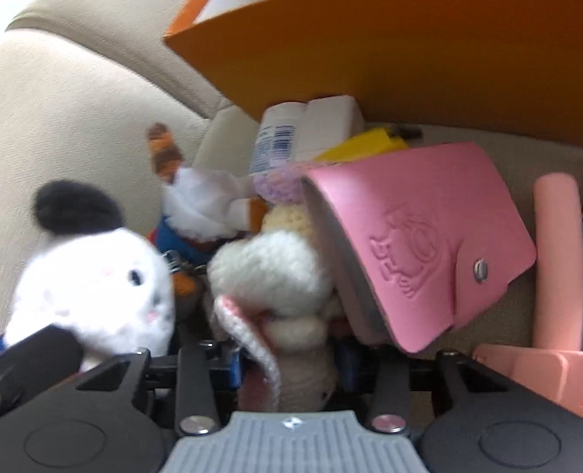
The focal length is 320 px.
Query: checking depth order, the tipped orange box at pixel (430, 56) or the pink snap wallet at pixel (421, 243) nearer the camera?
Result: the pink snap wallet
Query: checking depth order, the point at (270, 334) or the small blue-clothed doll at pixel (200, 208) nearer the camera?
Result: the point at (270, 334)
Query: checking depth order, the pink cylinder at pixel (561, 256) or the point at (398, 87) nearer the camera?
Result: the pink cylinder at pixel (561, 256)
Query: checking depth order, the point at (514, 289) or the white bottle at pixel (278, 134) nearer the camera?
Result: the point at (514, 289)
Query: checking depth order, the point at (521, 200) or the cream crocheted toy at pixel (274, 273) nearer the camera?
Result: the cream crocheted toy at pixel (274, 273)
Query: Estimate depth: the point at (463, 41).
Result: about 115 mm
